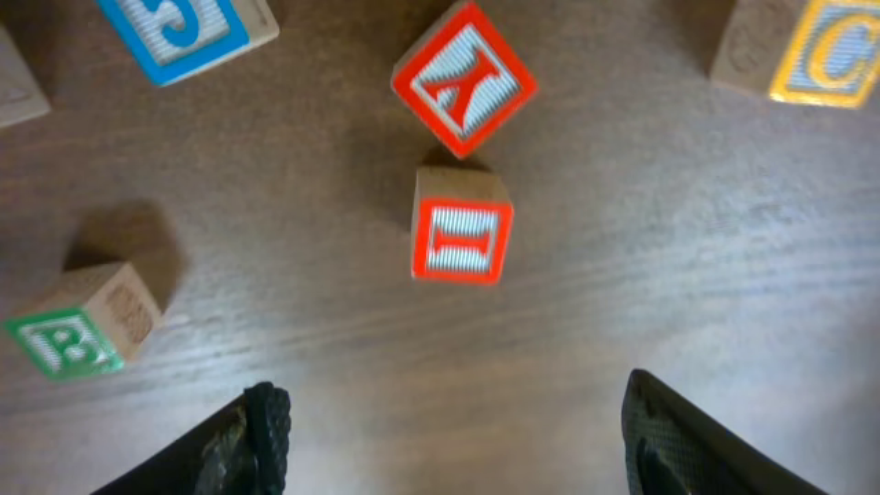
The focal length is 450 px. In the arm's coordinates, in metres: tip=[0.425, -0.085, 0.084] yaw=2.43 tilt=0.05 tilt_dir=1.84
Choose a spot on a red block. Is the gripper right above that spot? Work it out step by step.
Red block: at (462, 215)
Where the gripper would land: (430, 263)
Error right in the picture: about 0.010 m
Error up in the picture: about 0.018 m
Picture right, in the arm's axes = (cos(yaw), sin(yaw)) = (cos(2.43), sin(2.43)) = (-0.757, 0.653)
Picture up, in the arm's axes = (-sin(yaw), cos(yaw)) = (-0.653, -0.757)
Move = error right * picture right + error up * picture up = 0.010 * (-0.757, 0.653) + 0.018 * (-0.653, -0.757) = (-0.019, -0.007) m
New position = tip + move = (0.425, -0.085) + (-0.019, -0.007) = (0.406, -0.092) m
Length of the move = sqrt((-0.019)^2 + (-0.007)^2) = 0.02025 m
Lined up (within 0.02 m)? 0.02025 >= 0.02, so no
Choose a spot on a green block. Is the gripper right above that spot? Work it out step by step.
Green block: at (72, 351)
Where the gripper would land: (430, 263)
Error right in the picture: about -0.131 m
Error up in the picture: about -0.035 m
Picture right, in the arm's axes = (cos(yaw), sin(yaw)) = (cos(2.43), sin(2.43)) = (-0.757, 0.653)
Picture up, in the arm's axes = (-sin(yaw), cos(yaw)) = (-0.653, -0.757)
Move = error right * picture right + error up * picture up = -0.131 * (-0.757, 0.653) + (-0.035) * (-0.653, -0.757) = (0.122, -0.059) m
New position = tip + move = (0.425, -0.085) + (0.122, -0.059) = (0.547, -0.144) m
Length of the move = sqrt(0.122^2 + (-0.059)^2) = 0.136 m
Lined up (within 0.02 m)? 0.136 >= 0.02, so no
